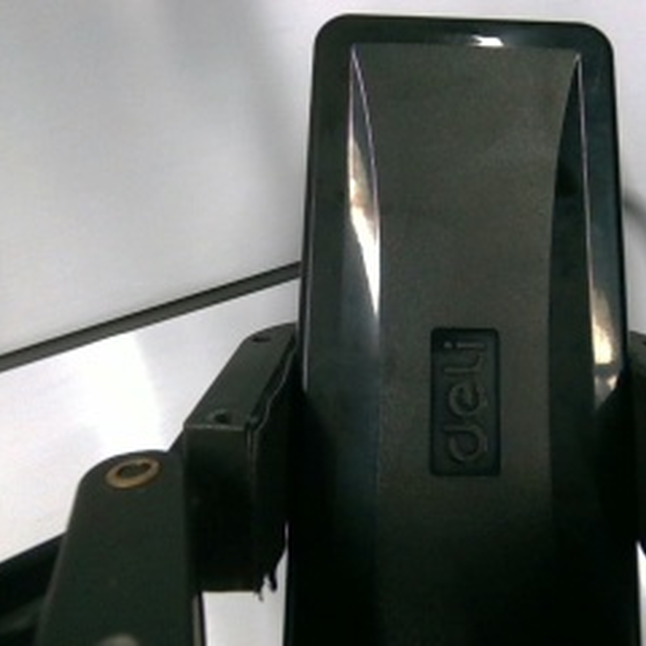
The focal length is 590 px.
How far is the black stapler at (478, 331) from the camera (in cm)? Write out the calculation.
Actual span ≈ 4.4 cm
Endpoints: (300, 331), (623, 331)
Span in the image = 623 - 300 = 323 px
Depth = focal length · actual span / span in the image = 590 · 4.4 / 323 = 8.0 cm
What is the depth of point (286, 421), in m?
0.074
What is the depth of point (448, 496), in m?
0.075
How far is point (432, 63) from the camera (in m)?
0.085
